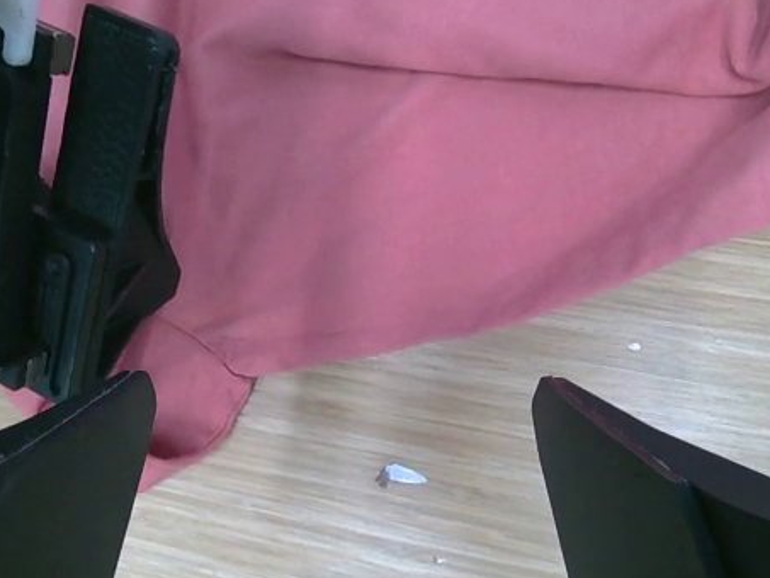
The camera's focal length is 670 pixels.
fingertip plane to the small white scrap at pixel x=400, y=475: 4.1 centimeters
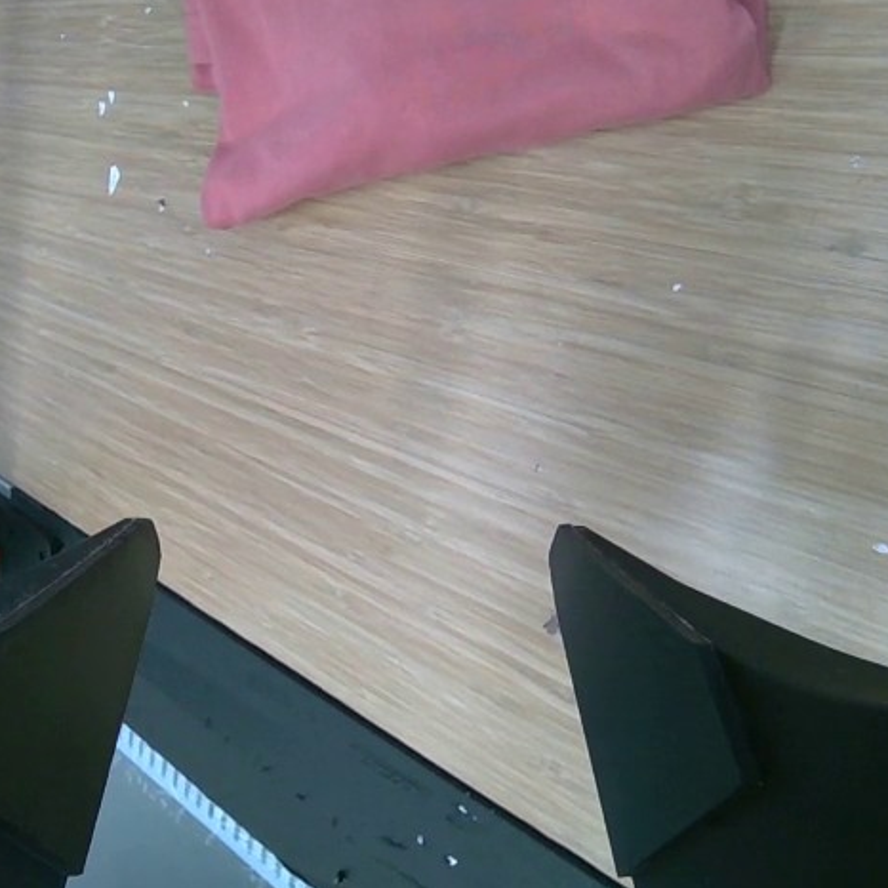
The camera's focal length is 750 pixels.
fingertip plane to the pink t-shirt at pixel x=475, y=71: 19.7 centimeters
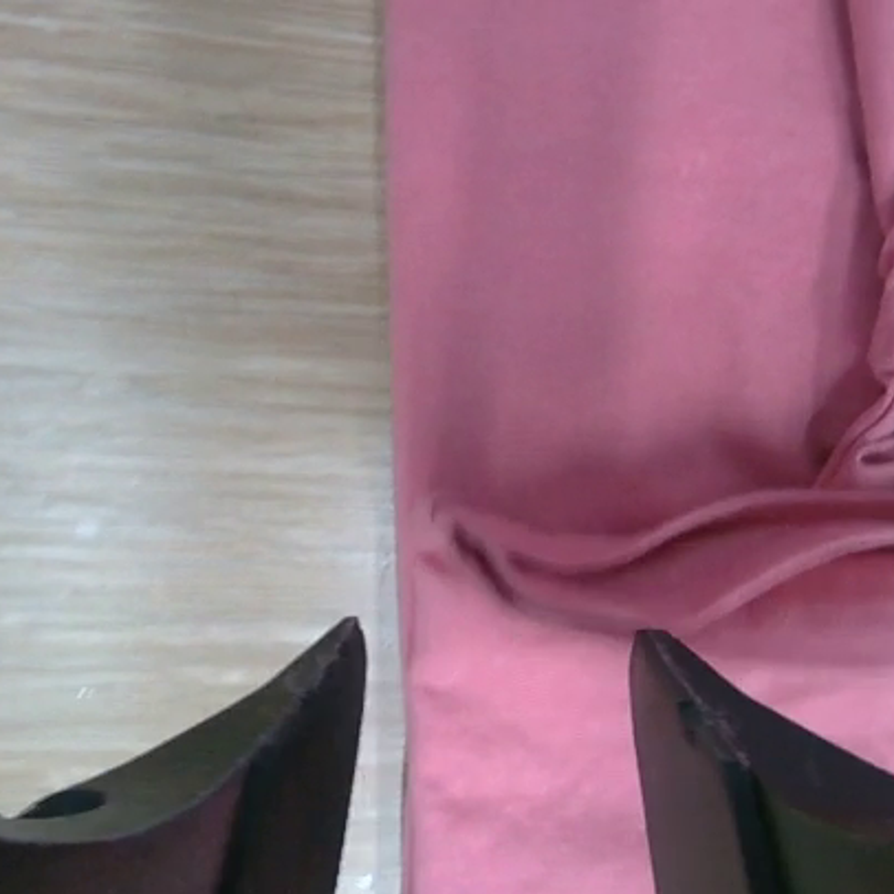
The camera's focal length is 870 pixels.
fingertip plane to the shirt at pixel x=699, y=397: 7.2 centimeters
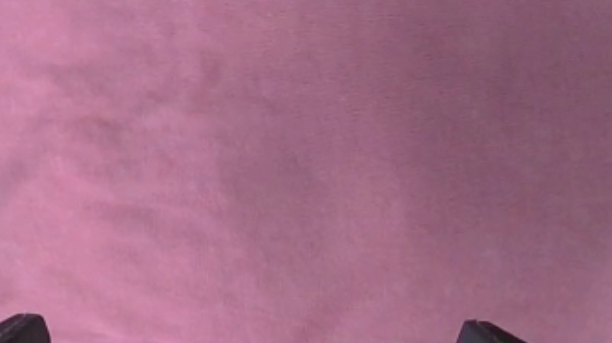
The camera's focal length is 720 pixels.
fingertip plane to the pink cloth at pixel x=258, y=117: 7.5 centimeters
